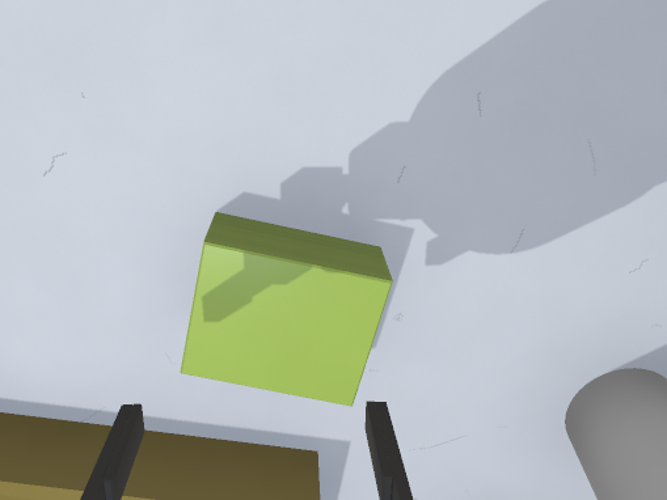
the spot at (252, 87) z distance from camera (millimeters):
206
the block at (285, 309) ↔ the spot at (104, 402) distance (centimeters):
11.1
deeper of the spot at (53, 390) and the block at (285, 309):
spot at (53, 390)
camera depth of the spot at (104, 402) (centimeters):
25.4
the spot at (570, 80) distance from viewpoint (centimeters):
21.2
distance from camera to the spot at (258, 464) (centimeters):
25.5
